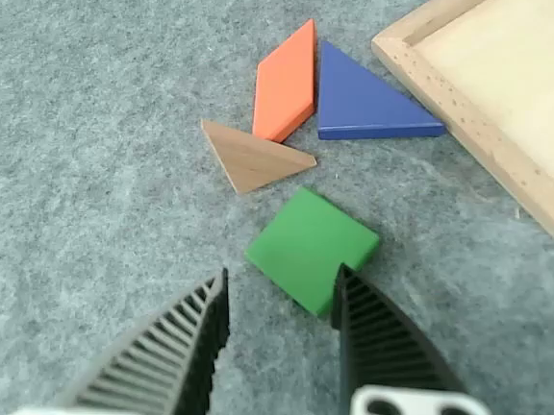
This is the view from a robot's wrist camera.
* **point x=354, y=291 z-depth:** 111 mm
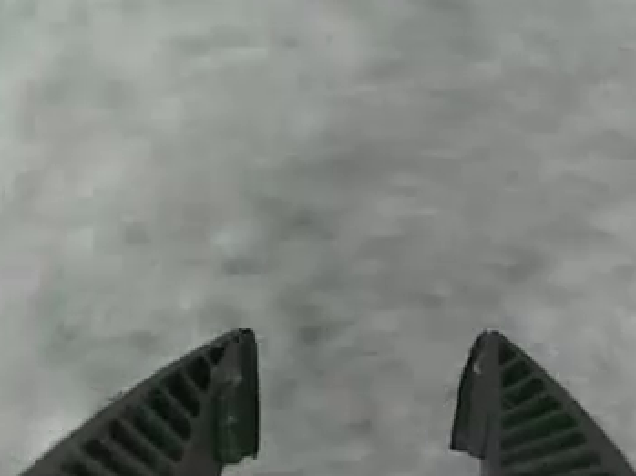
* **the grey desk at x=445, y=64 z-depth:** 148 mm
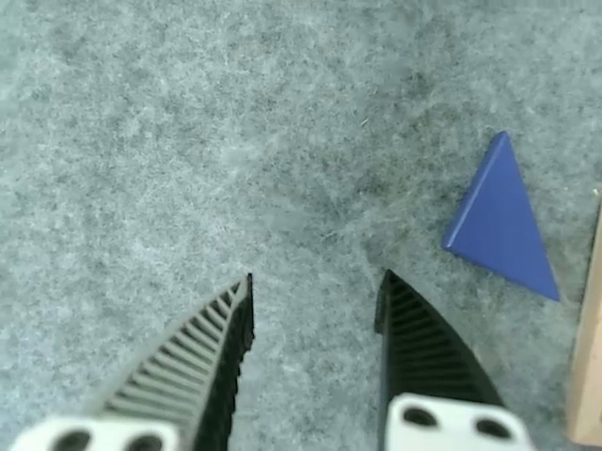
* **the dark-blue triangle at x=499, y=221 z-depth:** 159 mm
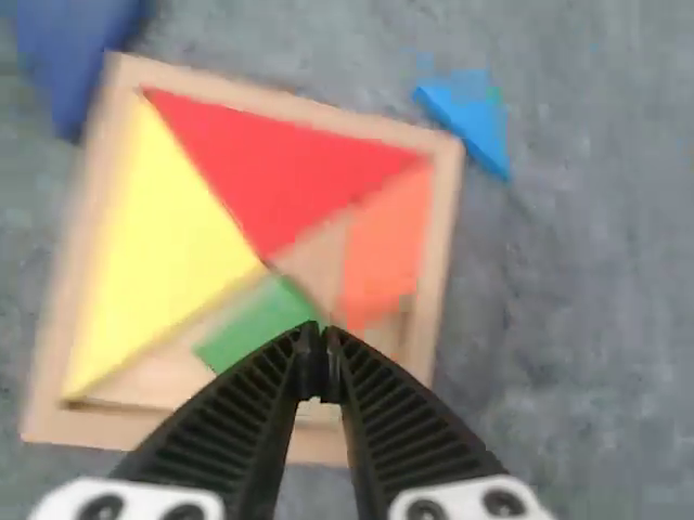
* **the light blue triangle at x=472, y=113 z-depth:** 186 mm
